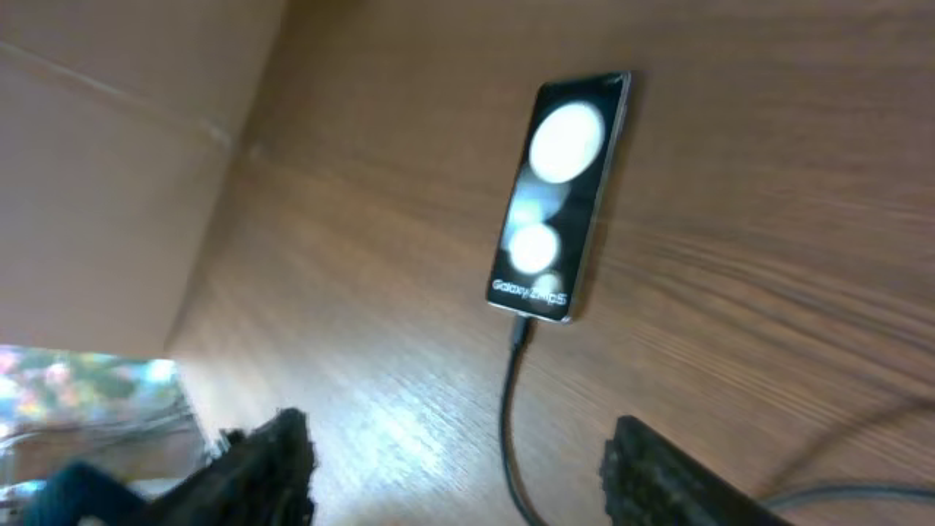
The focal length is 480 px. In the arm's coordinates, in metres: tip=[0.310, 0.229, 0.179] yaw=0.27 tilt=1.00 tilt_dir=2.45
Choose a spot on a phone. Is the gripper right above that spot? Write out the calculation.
Phone: at (579, 108)
Spot straight below the gripper: (723, 429)
Error right in the picture: about -0.055 m
Error up in the picture: about 0.206 m
Picture right, in the arm's axes = (cos(yaw), sin(yaw)) = (cos(0.27), sin(0.27)) = (0.964, 0.267)
Picture up, in the arm's axes = (-sin(yaw), cos(yaw)) = (-0.267, 0.964)
Move = error right * picture right + error up * picture up = -0.055 * (0.964, 0.267) + 0.206 * (-0.267, 0.964) = (-0.108, 0.184) m
Target = tip + move = (0.310, 0.229) + (-0.108, 0.184) = (0.202, 0.413) m
Length of the move = sqrt((-0.108)^2 + 0.184^2) = 0.213 m
Lined up (within 0.02 m)? 0.213 >= 0.02, so no
